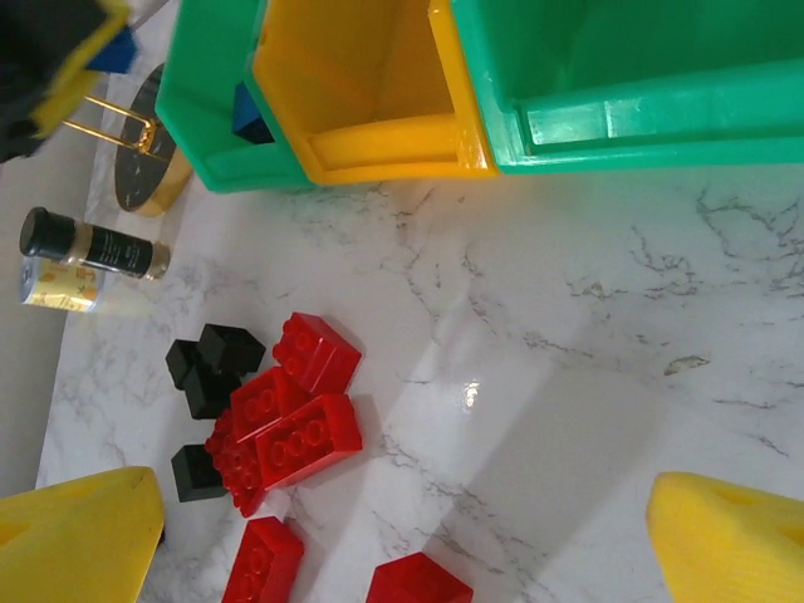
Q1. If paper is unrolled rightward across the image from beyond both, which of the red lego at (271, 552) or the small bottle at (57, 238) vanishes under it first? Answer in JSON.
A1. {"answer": "the small bottle"}

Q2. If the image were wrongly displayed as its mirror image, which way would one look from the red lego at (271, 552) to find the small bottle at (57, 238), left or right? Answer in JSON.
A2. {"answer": "right"}

